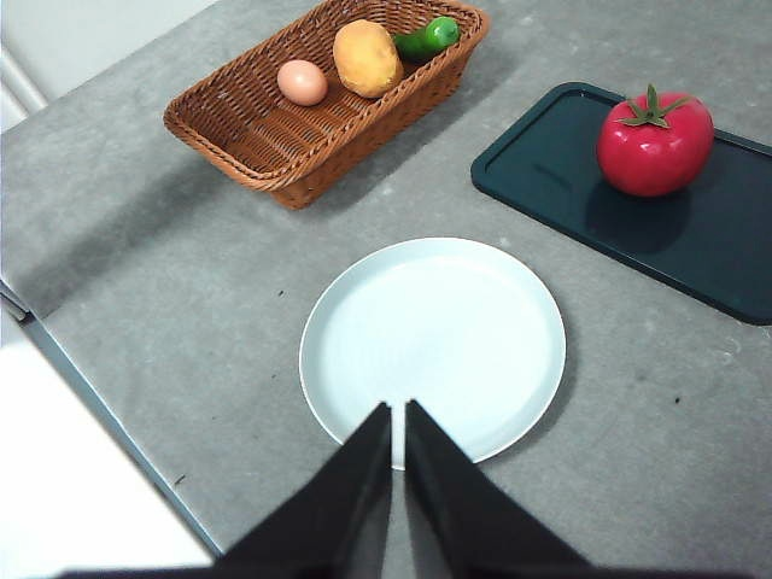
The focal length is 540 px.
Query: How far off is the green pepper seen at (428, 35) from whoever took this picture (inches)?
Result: 20.2
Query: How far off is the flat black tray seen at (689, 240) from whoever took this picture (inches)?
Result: 16.0
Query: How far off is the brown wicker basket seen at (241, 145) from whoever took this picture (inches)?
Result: 22.5
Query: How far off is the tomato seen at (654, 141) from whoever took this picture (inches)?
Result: 15.3
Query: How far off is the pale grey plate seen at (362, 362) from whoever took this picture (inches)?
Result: 15.5
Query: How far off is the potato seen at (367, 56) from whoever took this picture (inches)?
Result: 20.6
